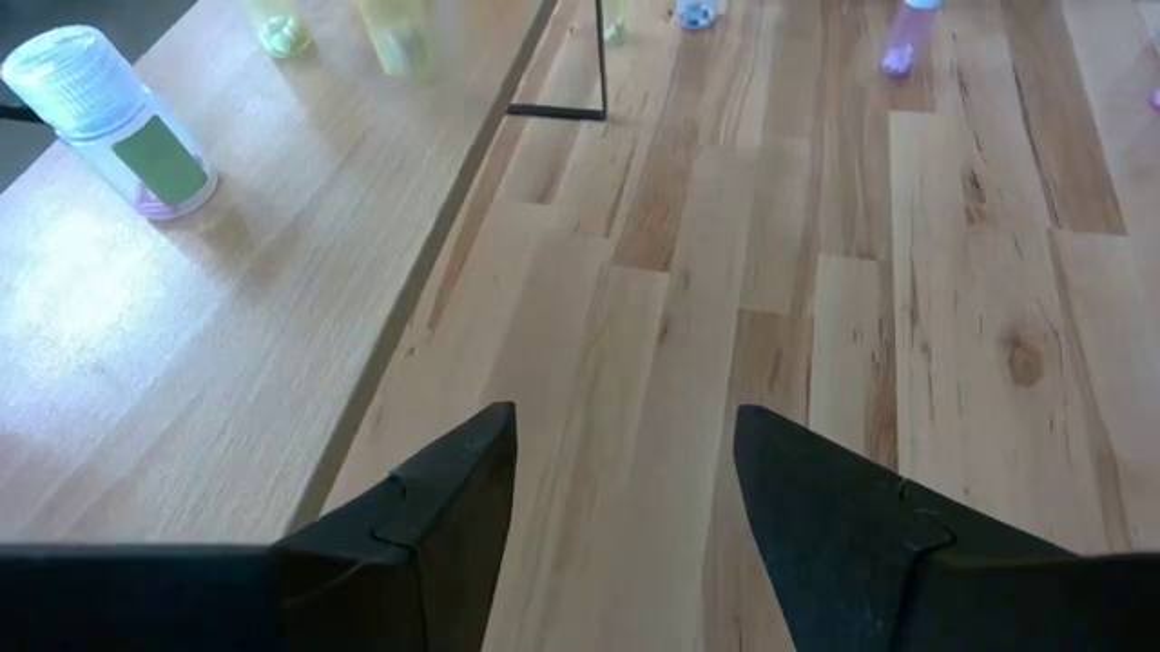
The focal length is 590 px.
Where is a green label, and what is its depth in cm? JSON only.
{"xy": [154, 154], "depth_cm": 20.7}
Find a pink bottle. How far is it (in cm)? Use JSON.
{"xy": [899, 62], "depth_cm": 43.9}
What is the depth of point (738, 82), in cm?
45.8
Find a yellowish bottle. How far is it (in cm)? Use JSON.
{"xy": [283, 35], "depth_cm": 27.7}
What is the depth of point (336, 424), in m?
0.175
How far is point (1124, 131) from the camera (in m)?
0.391
